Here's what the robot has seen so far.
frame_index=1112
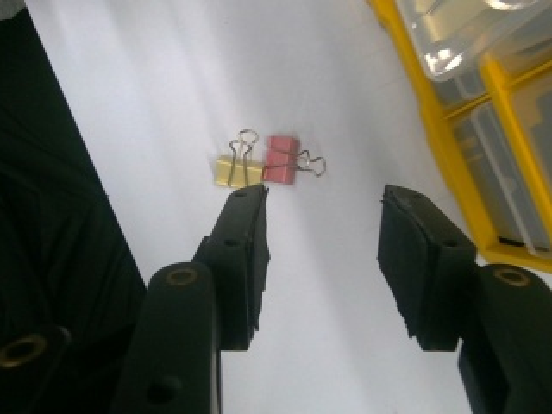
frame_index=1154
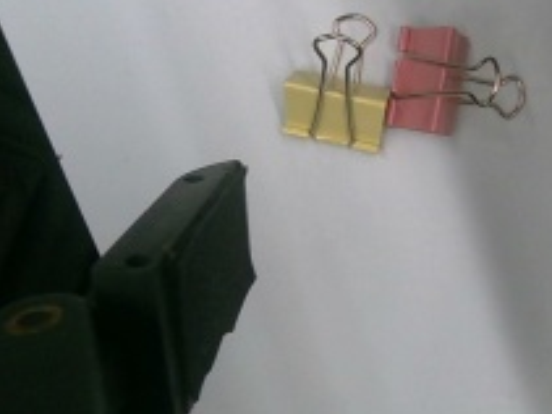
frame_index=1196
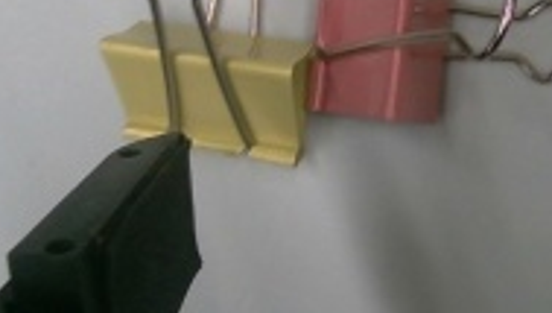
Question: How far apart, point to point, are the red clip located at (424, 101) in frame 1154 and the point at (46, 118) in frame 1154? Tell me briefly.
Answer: ~16.8 cm

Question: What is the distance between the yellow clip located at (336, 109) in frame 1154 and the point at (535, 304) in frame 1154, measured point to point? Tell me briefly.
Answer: 12.2 cm or so.

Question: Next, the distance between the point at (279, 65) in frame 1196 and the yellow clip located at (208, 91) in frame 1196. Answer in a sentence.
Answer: They're about 1.8 cm apart.

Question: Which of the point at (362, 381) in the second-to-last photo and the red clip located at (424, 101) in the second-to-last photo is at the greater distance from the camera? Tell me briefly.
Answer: Farther: the point at (362, 381) in the second-to-last photo

